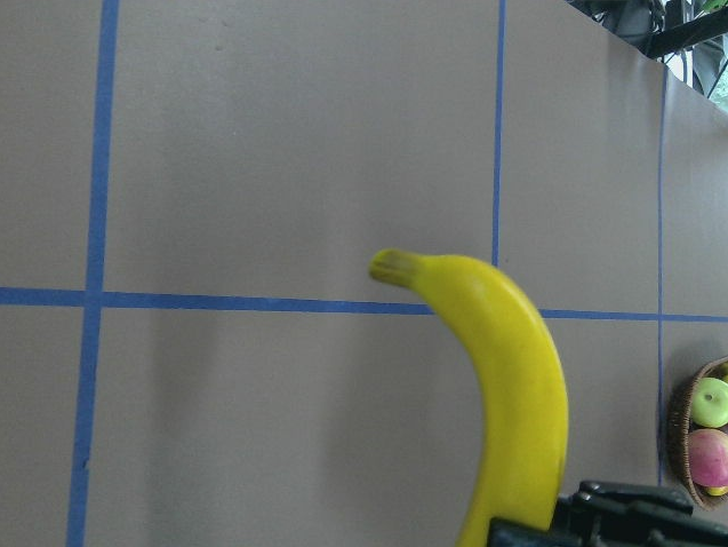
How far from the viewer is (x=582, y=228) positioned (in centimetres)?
68.7

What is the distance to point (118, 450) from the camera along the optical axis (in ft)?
1.12

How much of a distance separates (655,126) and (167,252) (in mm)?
771

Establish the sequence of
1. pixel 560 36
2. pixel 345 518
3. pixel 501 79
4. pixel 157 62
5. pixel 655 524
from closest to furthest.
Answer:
1. pixel 655 524
2. pixel 157 62
3. pixel 345 518
4. pixel 501 79
5. pixel 560 36

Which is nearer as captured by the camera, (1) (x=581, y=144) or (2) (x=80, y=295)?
(2) (x=80, y=295)

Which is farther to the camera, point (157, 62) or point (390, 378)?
point (390, 378)

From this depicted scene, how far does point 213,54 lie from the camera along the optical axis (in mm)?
390

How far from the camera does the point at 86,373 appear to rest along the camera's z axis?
333 millimetres

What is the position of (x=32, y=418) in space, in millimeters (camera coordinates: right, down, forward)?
(-198, 86, 315)

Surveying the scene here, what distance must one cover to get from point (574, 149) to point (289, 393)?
0.49 m

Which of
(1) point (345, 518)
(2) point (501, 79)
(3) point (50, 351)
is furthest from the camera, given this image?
(2) point (501, 79)

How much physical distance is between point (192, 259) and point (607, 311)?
569mm

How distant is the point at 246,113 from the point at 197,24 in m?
0.07

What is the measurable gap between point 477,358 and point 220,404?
213 millimetres

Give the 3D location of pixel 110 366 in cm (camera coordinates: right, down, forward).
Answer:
(-16.3, 6.0, 34.1)

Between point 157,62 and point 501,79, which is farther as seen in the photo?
point 501,79

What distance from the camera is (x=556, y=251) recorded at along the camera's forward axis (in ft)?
2.13

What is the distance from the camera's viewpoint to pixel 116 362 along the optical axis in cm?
34.3

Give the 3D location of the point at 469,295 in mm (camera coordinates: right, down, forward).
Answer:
(50, 11, 254)

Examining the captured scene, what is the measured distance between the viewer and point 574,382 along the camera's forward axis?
665 mm

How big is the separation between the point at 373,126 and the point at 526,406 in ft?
1.04

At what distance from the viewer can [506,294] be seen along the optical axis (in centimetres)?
25.2

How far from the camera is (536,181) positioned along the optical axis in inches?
24.78
